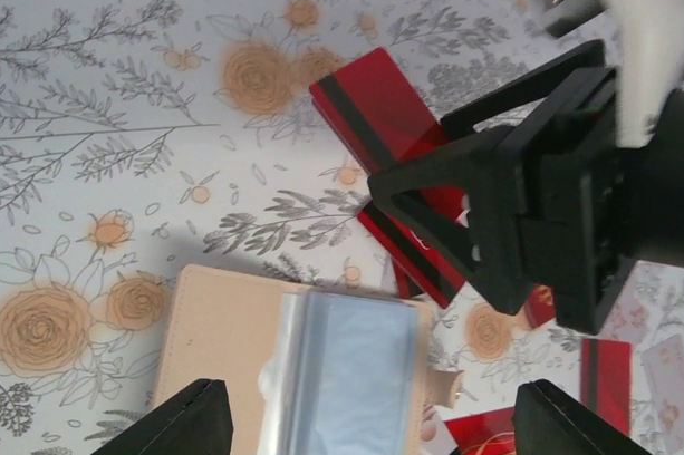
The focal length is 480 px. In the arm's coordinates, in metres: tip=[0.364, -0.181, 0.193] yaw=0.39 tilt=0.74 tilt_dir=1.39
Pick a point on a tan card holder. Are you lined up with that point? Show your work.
Tan card holder: at (227, 303)
Spot straight below the gripper: (230, 350)
Gap right in the picture ~ -0.002 m
Gap up in the picture ~ 0.024 m
Picture right, in the arm's axes = (cos(yaw), sin(yaw)) = (cos(0.39), sin(0.39)) = (0.925, 0.380)
Picture up, in the arm's axes = (-sin(yaw), cos(yaw)) = (-0.380, 0.925)
Move = gap right * picture right + gap up * picture up = -0.002 * (0.925, 0.380) + 0.024 * (-0.380, 0.925) = (-0.011, 0.021) m
Goal = tip + move = (0.364, -0.181) + (-0.011, 0.021) = (0.353, -0.160) m
Length of the move = sqrt((-0.011)**2 + 0.021**2) = 0.024 m
Lined up (within 0.02 m)? 0.024 >= 0.02, so no
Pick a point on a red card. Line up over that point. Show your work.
Red card: at (483, 432)
Spot straight below the gripper: (230, 350)
Gap right in the picture ~ 0.169 m
Gap up in the picture ~ -0.061 m
Picture right, in the arm's axes = (cos(yaw), sin(yaw)) = (cos(0.39), sin(0.39)) = (0.925, 0.380)
Picture up, in the arm's axes = (-sin(yaw), cos(yaw)) = (-0.380, 0.925)
Move = gap right * picture right + gap up * picture up = 0.169 * (0.925, 0.380) + (-0.061) * (-0.380, 0.925) = (0.180, 0.008) m
Goal = tip + move = (0.364, -0.181) + (0.180, 0.008) = (0.544, -0.173) m
Length of the move = sqrt(0.180**2 + 0.008**2) = 0.180 m
Lined up already (within 0.02 m)? 0.180 >= 0.02, so no
